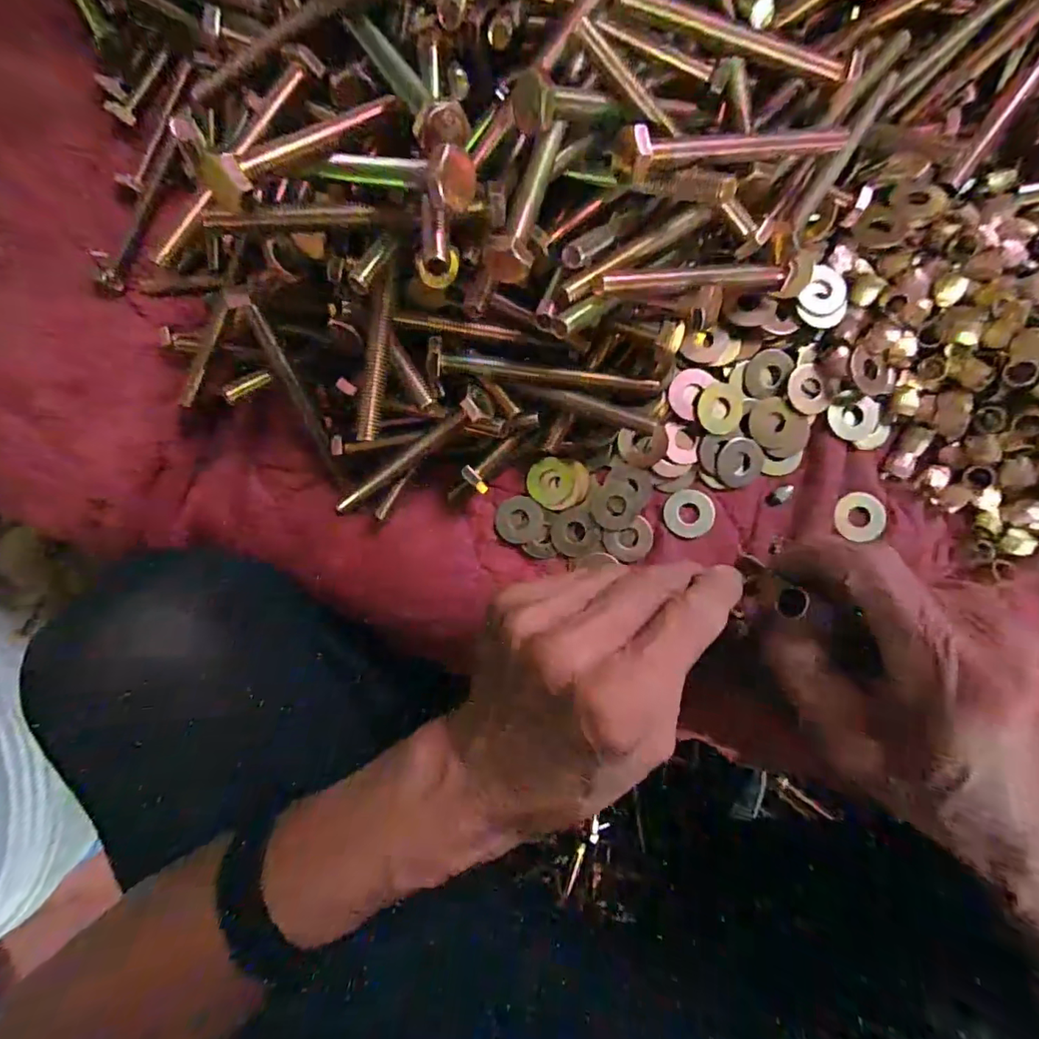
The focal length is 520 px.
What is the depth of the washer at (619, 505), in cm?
26.3
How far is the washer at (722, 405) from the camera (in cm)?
25.4
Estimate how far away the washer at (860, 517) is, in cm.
25.5
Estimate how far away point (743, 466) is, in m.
0.26
